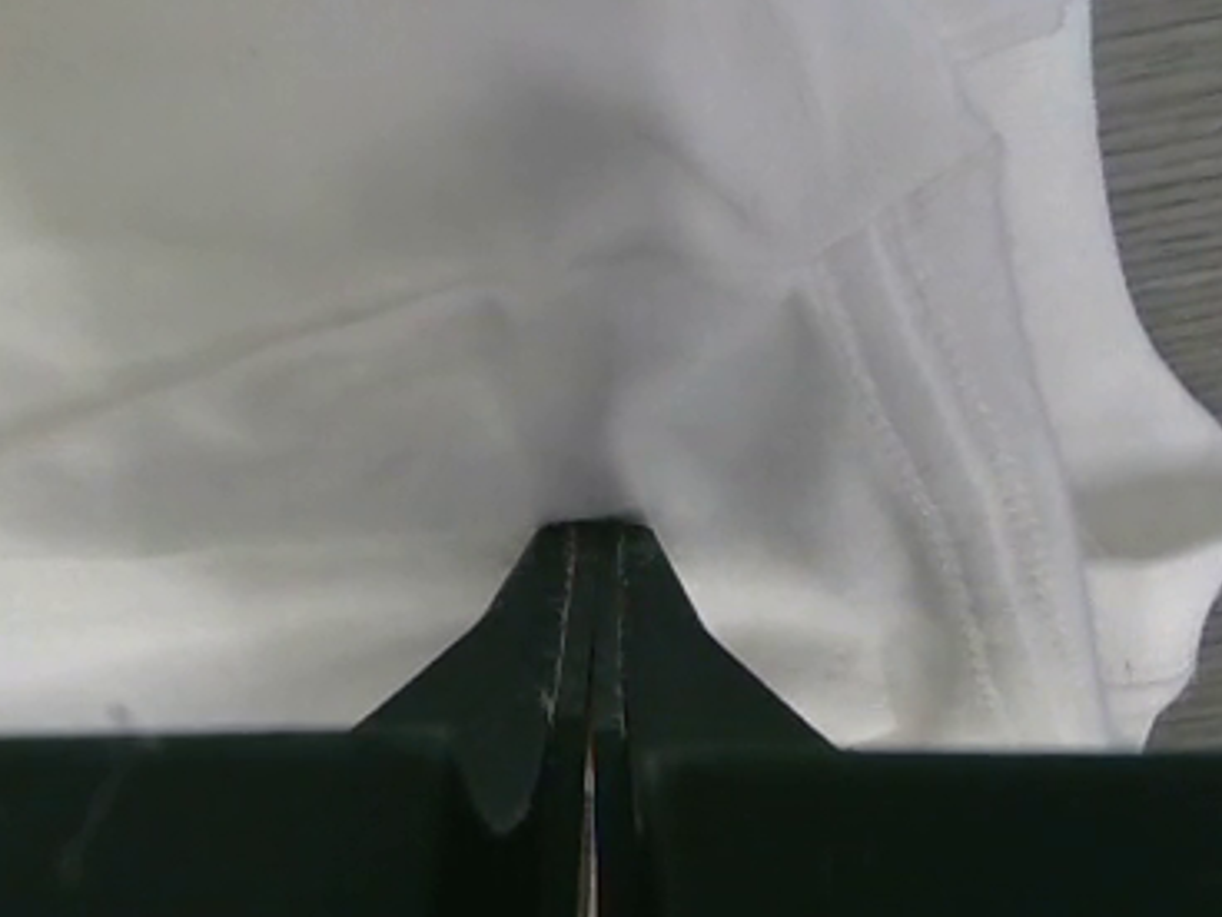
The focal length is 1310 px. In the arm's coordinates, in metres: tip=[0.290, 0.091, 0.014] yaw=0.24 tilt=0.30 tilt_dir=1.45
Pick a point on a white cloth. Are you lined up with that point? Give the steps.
White cloth: pixel (260, 104)
Spot straight below the gripper: (598, 550)
Error right in the image ~ -0.028 m
Error up in the image ~ 0.057 m
Image right, in the arm's axes = (cos(yaw), sin(yaw)) = (cos(0.24), sin(0.24)) = (0.971, 0.238)
Image up, in the arm's axes = (-sin(yaw), cos(yaw)) = (-0.238, 0.971)
Move = error right * image right + error up * image up = -0.028 * (0.971, 0.238) + 0.057 * (-0.238, 0.971) = (-0.041, 0.049) m
Goal = tip + move = (0.290, 0.091) + (-0.041, 0.049) = (0.249, 0.140) m
Distance to move = sqrt((-0.041)**2 + 0.049**2) = 0.064 m
Lined up (within 0.02 m)? 0.064 >= 0.02, so no
